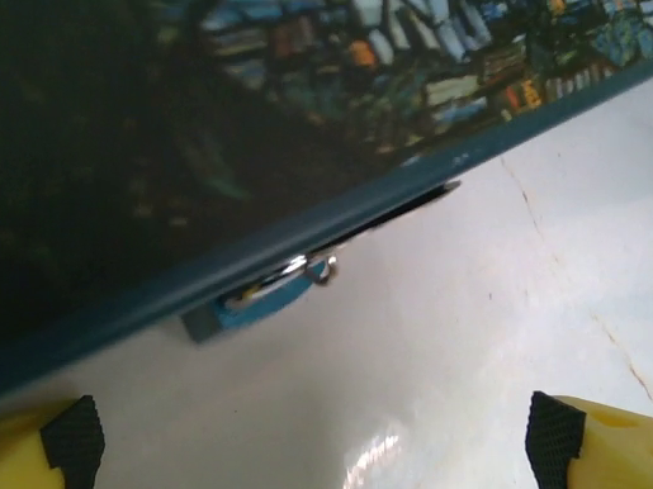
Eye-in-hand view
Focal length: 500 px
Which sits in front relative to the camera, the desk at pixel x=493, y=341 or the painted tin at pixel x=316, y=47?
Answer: painted tin
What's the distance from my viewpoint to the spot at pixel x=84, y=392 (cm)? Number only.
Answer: 9.6
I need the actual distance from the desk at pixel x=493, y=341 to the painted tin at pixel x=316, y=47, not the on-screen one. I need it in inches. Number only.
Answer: 4.9
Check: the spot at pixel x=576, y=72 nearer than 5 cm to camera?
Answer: no
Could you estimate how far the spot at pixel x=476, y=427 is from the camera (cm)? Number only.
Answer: 13.9
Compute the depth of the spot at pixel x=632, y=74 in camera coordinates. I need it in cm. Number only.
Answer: 7.3
